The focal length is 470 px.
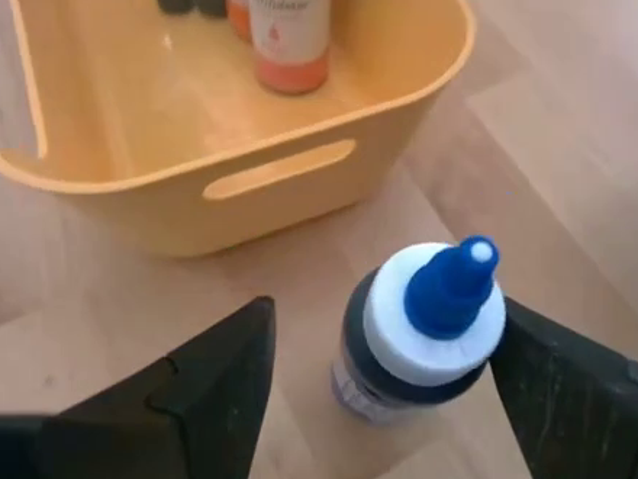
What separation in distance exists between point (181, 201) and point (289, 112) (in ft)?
0.34

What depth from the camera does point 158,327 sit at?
0.596 ft

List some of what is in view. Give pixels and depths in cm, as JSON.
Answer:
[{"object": "upright blue-capped bottle", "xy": [424, 336], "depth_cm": 8.6}]

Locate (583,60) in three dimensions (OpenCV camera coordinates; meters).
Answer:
(0.138, -0.093, 0.239)

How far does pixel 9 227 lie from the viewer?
0.20 m

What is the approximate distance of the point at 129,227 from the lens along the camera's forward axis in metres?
0.14

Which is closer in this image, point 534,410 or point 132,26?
point 534,410

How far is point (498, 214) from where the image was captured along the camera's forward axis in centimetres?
20.2

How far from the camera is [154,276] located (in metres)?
0.19

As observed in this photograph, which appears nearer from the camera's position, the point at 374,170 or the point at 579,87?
the point at 374,170

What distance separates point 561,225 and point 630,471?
0.16 metres

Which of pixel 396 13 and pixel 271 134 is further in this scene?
pixel 271 134

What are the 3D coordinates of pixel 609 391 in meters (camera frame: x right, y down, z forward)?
(0.042, 0.022, 0.066)

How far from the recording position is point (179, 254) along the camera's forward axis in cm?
17.7

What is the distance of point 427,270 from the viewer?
8.3 centimetres

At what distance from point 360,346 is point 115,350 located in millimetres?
118

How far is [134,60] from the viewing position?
0.765 ft

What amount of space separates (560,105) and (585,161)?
33 millimetres
